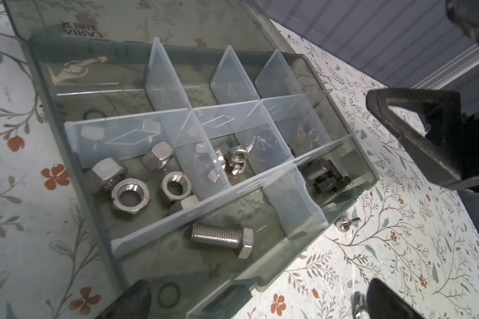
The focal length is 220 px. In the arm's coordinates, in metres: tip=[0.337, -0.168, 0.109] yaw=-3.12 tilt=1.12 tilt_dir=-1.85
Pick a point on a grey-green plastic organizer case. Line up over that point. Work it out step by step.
Grey-green plastic organizer case: at (126, 94)
Where the gripper would land: (193, 300)
Offset right in the image ≈ -0.087 m
Offset up in the image ≈ 0.149 m
Image right, in the arm's axes = (cos(yaw), sin(yaw)) = (cos(-3.12), sin(-3.12)) = (-1.000, -0.022)
Image up, in the arm's axes = (-sin(yaw), cos(yaw)) = (0.022, -1.000)
Move = offset right × image right + offset up × image up = -0.087 × (-1.000, -0.022) + 0.149 × (0.022, -1.000) = (0.090, -0.147) m
Target = tip + move = (0.337, -0.168) + (0.090, -0.147) = (0.427, -0.315) m
Distance to move = √(0.090² + (-0.147)²) = 0.172 m
Lined up already (within 0.02 m)? 0.172 ≥ 0.02, so no
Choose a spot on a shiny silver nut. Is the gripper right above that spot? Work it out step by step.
Shiny silver nut: at (157, 158)
Where the gripper would land: (193, 300)
Offset right in the image ≈ -0.049 m
Offset up in the image ≈ 0.085 m
Image right, in the arm's axes = (cos(yaw), sin(yaw)) = (cos(-3.12), sin(-3.12)) = (-1.000, -0.022)
Image up, in the arm's axes = (-sin(yaw), cos(yaw)) = (0.022, -1.000)
Move = offset right × image right + offset up × image up = -0.049 × (-1.000, -0.022) + 0.085 × (0.022, -1.000) = (0.051, -0.084) m
Target = tip + move = (0.337, -0.168) + (0.051, -0.084) = (0.388, -0.252) m
Distance to move = √(0.051² + (-0.084)²) = 0.098 m
Lined up (within 0.02 m)? 0.098 ≥ 0.02, so no
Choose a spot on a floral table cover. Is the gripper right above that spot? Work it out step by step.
Floral table cover: at (29, 286)
Where the gripper would land: (193, 300)
Offset right in the image ≈ -0.094 m
Offset up in the image ≈ 0.004 m
Image right, in the arm's axes = (cos(yaw), sin(yaw)) = (cos(-3.12), sin(-3.12)) = (-1.000, -0.022)
Image up, in the arm's axes = (-sin(yaw), cos(yaw)) = (0.022, -1.000)
Move = offset right × image right + offset up × image up = -0.094 × (-1.000, -0.022) + 0.004 × (0.022, -1.000) = (0.094, -0.002) m
Target = tip + move = (0.337, -0.168) + (0.094, -0.002) = (0.431, -0.170) m
Distance to move = √(0.094² + (-0.002)²) = 0.094 m
Lined up (within 0.02 m)? 0.094 ≥ 0.02, so no
